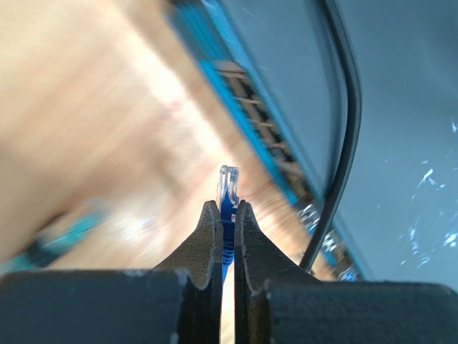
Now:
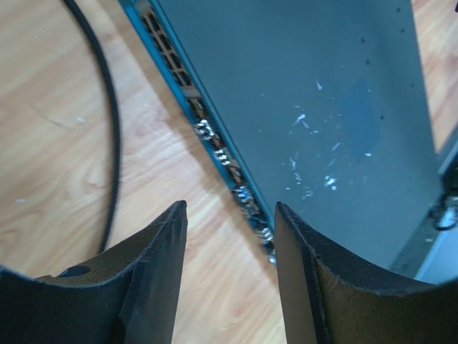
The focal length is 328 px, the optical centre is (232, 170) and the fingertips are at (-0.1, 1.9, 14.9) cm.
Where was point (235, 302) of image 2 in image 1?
out of view
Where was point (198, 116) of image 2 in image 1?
[296, 194]
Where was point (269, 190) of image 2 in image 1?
[382, 269]
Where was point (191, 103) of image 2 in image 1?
[286, 177]
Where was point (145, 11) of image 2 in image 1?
[231, 74]
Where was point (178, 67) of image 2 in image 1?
[275, 141]
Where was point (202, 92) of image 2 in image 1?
[310, 177]
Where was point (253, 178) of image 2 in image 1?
[360, 255]
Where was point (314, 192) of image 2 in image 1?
[431, 256]
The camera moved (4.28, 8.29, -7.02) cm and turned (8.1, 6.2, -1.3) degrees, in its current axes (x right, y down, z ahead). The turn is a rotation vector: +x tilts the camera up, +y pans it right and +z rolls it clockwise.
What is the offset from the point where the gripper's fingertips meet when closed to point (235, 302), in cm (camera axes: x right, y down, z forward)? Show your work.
Match in image 1: out of view, so can't triangulate
Estimated depth ≈ 34.4 cm
Right of the camera = (x − centre x) × depth / focal length = (235 − 232) × 34.4 / 328 = 0.3 cm
Down from the camera = (y − centre y) × depth / focal length = (302 − 170) × 34.4 / 328 = 13.8 cm
Offset = (right, down, depth) − fingertips = (0.3, 13.8, 34.4) − (-0.1, 1.9, 14.9) = (0.4, 11.9, 19.5) cm
Between the fingers? no
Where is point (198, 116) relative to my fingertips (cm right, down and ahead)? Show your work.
Match in image 1: (296, 194)
Lens distortion: small
With the camera's turn undone = (296, 194) rotated by (-8.1, -6.2, 1.3) degrees = (260, 242)
Disparity in y = 242 − 116 = 126 px
Pixels from centre = 242 − 170 = 72 px
Depth = (focal length × move down − pixels from centre × move ahead) / disparity = (328 × 8.29 − 72 × (-7.02)) / 126 = (2719.12 − (-505.44)) / 126 = 3224.56 / 126 = 25.6 cm
Right of the camera = (x − centre x) × depth / focal length = (198 − 232) × 25.6 / 328 = -2.7 cm
Down from the camera = (y − centre y) × depth / focal length = (116 − 170) × 25.6 / 328 = -4.2 cm
Offset = (right, down, depth) − fingertips = (-2.7, -4.2, 25.6) − (-0.1, 1.9, 14.9) = (-2.6, -6.1, 10.7) cm
Between the fingers? no
